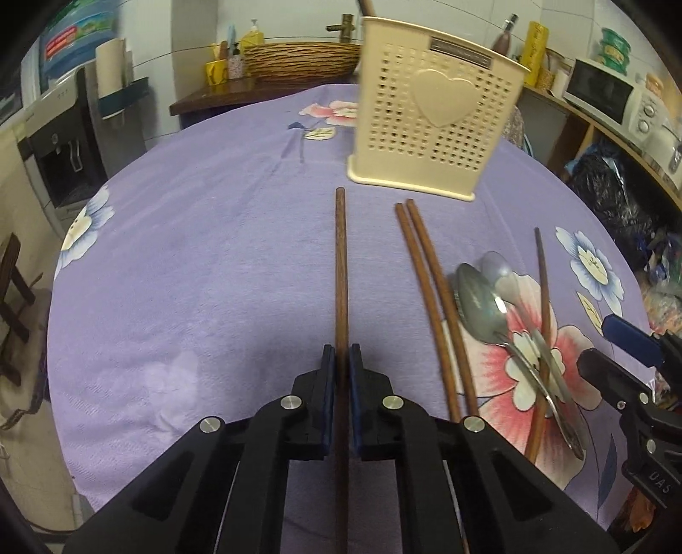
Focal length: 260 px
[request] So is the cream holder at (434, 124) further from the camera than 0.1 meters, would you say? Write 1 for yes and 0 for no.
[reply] 1
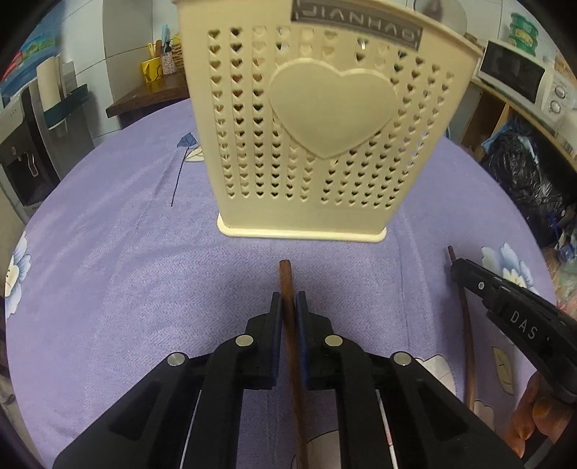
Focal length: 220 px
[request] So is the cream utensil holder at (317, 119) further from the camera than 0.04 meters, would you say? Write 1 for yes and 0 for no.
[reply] 1
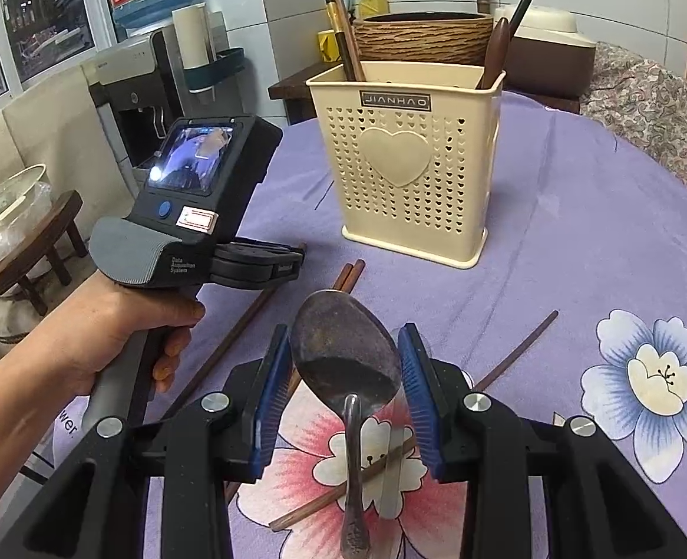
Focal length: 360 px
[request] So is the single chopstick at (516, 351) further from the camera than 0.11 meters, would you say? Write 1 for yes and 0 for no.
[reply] 1
